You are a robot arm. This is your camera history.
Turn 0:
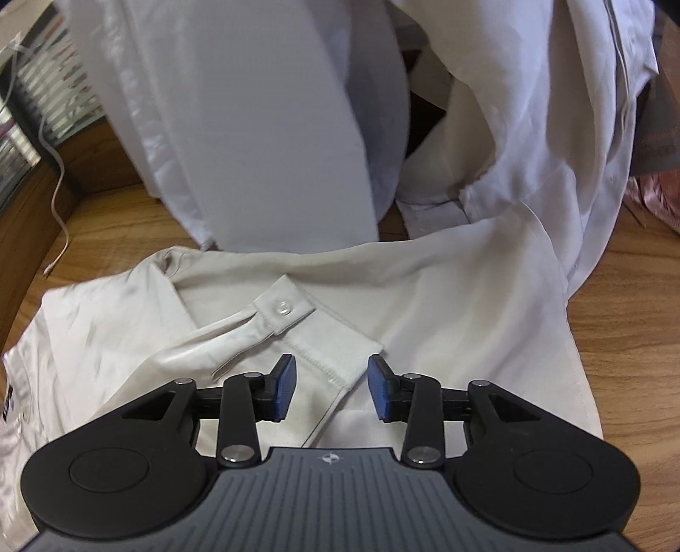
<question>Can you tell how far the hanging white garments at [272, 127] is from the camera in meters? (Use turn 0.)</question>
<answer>0.178 metres or so.</answer>
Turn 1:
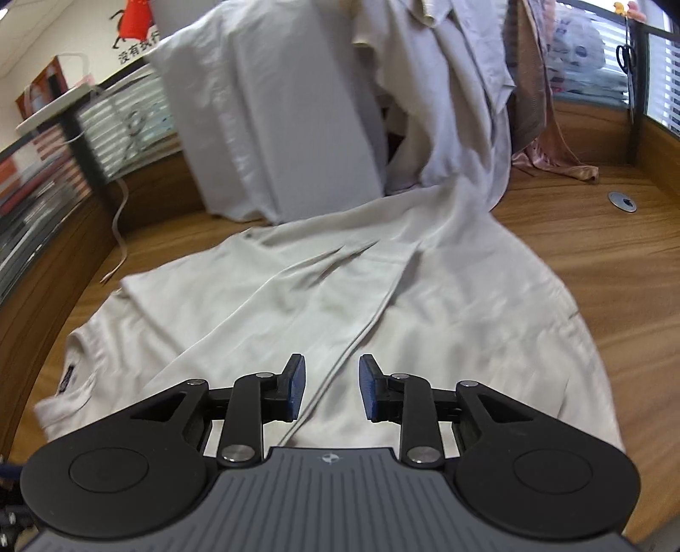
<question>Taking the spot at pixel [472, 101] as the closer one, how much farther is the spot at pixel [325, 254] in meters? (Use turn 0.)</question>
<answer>Roughly 0.086 metres farther from the camera.</answer>
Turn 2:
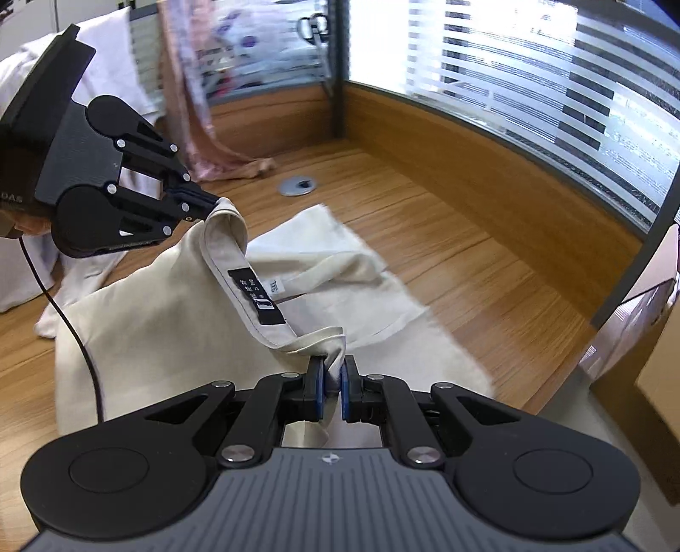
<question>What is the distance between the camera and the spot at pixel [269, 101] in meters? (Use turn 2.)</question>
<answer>Around 0.505 metres.</answer>
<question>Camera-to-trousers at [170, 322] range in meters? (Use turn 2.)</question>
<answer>That's 0.203 metres.</answer>
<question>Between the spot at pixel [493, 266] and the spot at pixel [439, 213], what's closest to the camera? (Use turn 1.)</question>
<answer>Going with the spot at pixel [493, 266].</answer>
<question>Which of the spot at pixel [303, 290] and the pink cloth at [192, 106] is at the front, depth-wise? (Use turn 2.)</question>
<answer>That's the spot at pixel [303, 290].</answer>
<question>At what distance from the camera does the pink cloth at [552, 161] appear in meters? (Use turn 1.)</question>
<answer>It's 0.464 metres away.</answer>
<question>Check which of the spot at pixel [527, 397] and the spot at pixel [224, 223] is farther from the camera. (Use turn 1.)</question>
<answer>I think the spot at pixel [224, 223].</answer>
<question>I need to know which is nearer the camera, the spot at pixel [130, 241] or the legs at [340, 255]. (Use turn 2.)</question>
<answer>The spot at pixel [130, 241] is nearer.</answer>
